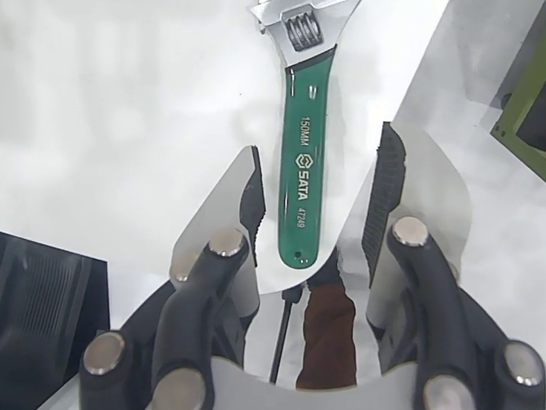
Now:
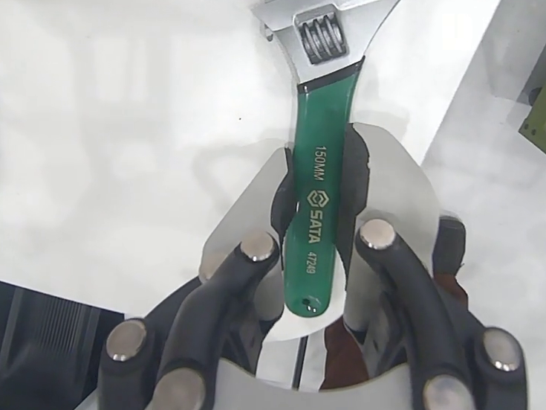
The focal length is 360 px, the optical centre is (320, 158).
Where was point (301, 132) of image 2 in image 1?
[289, 106]
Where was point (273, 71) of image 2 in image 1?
[265, 57]
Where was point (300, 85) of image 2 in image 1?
[287, 68]
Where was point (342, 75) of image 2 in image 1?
[320, 59]
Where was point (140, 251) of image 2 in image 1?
[148, 208]
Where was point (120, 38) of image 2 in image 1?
[146, 24]
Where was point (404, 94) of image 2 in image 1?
[371, 79]
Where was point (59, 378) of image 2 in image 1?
[40, 362]
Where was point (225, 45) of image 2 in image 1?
[231, 33]
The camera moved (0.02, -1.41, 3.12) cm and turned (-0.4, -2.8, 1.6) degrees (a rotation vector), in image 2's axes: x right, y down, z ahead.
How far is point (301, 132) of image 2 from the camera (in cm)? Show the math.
Match in image 1: (289, 106)
Lens distortion: small
Without the rotation = (289, 106) rotated by (0.4, 2.8, -1.6) degrees = (305, 104)
Shift in y = 104 - 132 = -28 px
Pixels from centre = 104 - 158 = -54 px
Depth = (focal length * move down - pixels from centre * move ahead) / shift = (360 * (-1.41) - (-54) * 3.12) / (-28) = (-507.6 - (-168.48)) / (-28) = -339.12 / (-28) = 12.1 cm
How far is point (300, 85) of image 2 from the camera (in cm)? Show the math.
Match in image 1: (287, 68)
Lens distortion: small
Without the rotation = (287, 68) rotated by (0.4, 2.8, -1.6) degrees = (302, 66)
Shift in y = 66 - 85 = -19 px
Pixels from centre = 66 - 158 = -92 px
Depth = (focal length * move down - pixels from centre * move ahead) / shift = (360 * (-1.41) - (-92) * 3.12) / (-19) = (-507.6 - (-287.04)) / (-19) = -220.56 / (-19) = 11.6 cm
